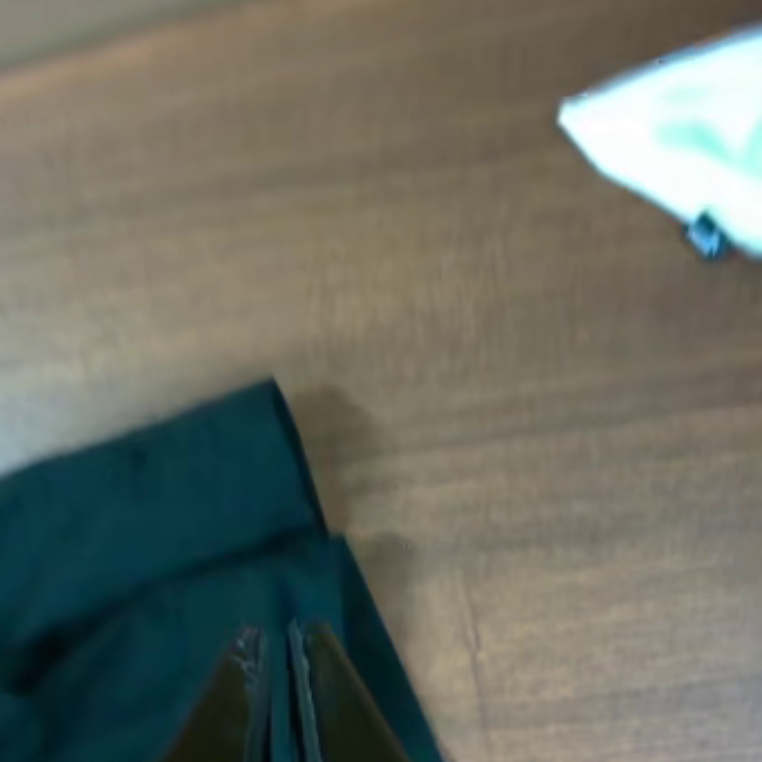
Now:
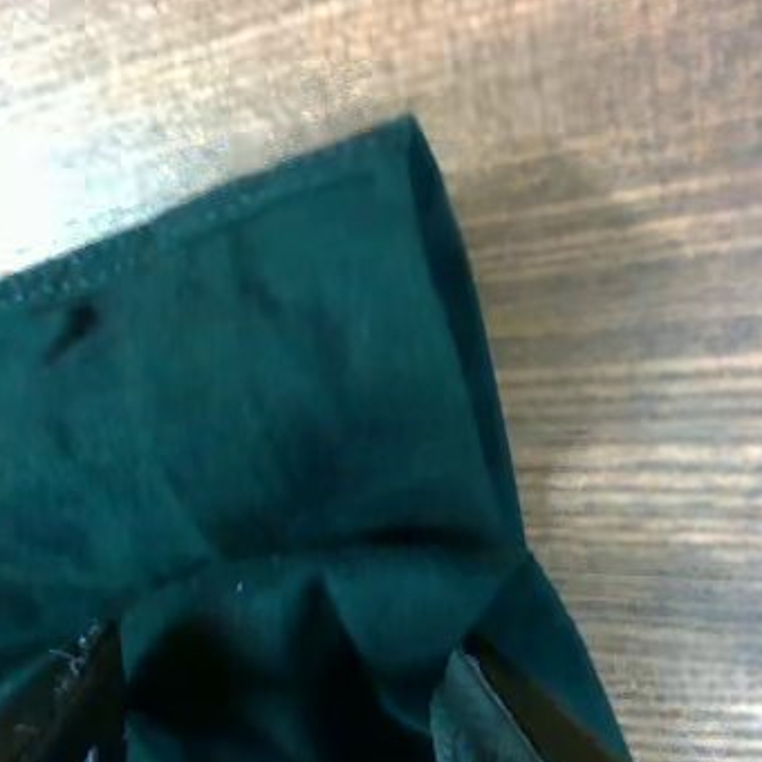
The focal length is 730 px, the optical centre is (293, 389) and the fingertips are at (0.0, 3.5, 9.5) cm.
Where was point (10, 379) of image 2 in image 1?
[98, 485]
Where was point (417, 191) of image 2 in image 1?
[276, 406]
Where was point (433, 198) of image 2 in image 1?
[283, 409]
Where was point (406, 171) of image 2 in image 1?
[272, 398]
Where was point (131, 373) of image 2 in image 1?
[166, 478]
